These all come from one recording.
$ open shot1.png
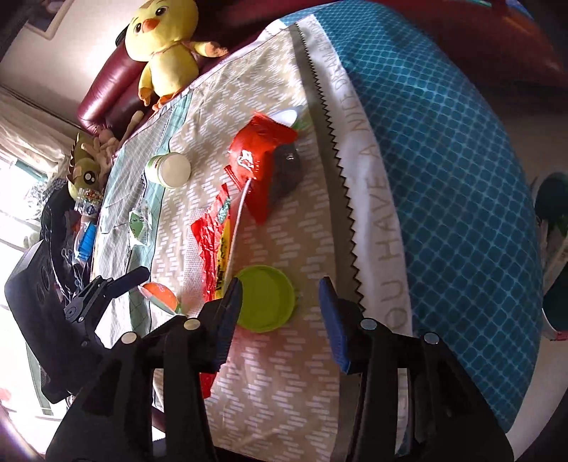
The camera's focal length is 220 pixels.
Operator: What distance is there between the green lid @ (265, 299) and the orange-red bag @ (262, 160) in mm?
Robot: 118
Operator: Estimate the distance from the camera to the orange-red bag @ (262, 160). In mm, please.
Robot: 177
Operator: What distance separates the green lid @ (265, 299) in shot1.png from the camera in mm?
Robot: 181
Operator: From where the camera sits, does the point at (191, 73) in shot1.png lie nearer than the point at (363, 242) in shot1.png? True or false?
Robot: false
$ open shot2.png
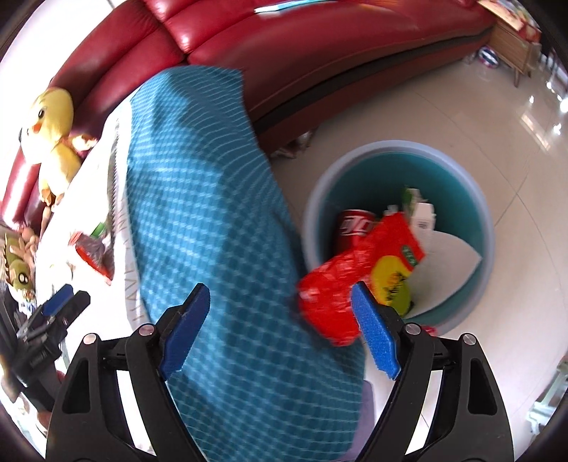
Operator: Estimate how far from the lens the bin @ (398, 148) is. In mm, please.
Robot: 227
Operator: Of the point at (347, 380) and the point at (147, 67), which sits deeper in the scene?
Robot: point at (147, 67)
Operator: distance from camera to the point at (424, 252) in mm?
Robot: 247
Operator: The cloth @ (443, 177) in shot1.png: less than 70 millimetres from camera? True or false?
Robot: false
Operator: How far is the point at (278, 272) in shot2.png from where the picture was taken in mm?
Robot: 183
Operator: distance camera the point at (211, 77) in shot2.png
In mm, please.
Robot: 364
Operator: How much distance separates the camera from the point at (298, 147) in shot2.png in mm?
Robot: 754
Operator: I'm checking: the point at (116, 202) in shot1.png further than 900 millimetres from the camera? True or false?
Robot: false
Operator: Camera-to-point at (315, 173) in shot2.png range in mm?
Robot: 728
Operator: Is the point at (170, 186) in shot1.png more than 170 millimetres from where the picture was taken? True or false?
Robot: true
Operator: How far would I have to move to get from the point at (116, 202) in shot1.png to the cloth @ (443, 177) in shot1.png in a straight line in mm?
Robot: 674
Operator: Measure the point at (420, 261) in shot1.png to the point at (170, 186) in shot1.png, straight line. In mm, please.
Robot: 316
